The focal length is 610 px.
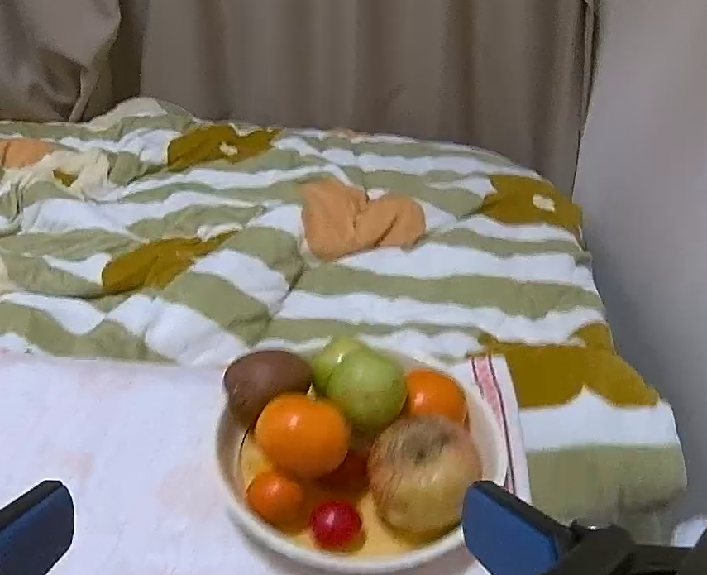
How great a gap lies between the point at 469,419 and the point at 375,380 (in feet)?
0.314

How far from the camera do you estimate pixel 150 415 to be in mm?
442

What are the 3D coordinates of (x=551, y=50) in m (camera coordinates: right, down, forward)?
(0.494, -0.576, 1.374)

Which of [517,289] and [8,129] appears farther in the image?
[8,129]

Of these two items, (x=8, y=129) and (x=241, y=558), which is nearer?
(x=241, y=558)

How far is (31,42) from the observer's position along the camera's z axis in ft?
4.235

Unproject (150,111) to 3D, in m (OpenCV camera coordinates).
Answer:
(-0.472, -0.429, 1.380)

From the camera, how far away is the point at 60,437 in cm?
41.5

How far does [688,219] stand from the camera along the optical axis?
0.914m

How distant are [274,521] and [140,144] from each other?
1066 millimetres

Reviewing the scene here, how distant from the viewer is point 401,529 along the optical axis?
14.01 inches

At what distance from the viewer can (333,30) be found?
138.7 cm

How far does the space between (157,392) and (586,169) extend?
1194 millimetres

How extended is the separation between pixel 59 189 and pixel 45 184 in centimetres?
3.3

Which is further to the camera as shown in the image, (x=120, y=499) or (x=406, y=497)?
(x=120, y=499)

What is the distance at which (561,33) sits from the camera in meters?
1.309

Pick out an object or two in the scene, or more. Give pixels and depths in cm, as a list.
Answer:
- small red fruit (336, 524): 34.9 cm
- brown kiwi-like fruit (265, 380): 39.9 cm
- large orange (303, 434): 35.7 cm
- yellowish-red apple (422, 476): 34.5 cm
- pink-and-white cloth (107, 478): 38.9 cm
- small orange (276, 499): 35.3 cm

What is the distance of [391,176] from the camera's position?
1219 mm
